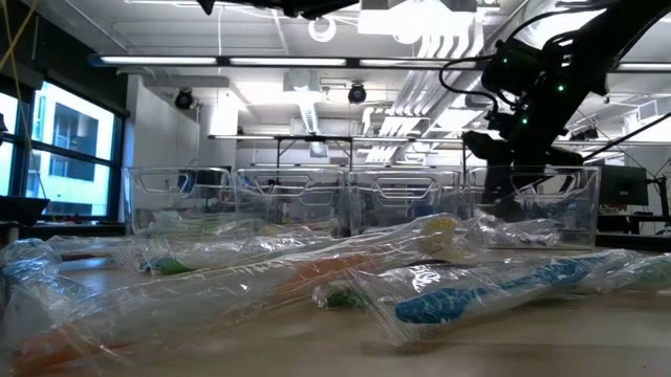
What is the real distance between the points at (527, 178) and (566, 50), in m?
0.186
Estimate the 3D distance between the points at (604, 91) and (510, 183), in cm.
18.3
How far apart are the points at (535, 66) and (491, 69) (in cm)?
5.6
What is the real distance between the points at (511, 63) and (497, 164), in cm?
14.4
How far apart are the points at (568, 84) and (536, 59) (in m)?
0.060
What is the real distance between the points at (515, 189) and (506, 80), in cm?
17.4
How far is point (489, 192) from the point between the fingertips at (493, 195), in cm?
2.3
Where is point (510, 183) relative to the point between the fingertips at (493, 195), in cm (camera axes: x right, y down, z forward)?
2.1, -1.9, -1.5
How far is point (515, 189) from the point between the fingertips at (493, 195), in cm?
3.6
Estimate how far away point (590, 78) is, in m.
0.434
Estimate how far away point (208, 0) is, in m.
0.468
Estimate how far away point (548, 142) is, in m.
0.487
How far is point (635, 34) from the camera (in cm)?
41.4
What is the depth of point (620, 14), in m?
0.422
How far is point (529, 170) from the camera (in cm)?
53.2
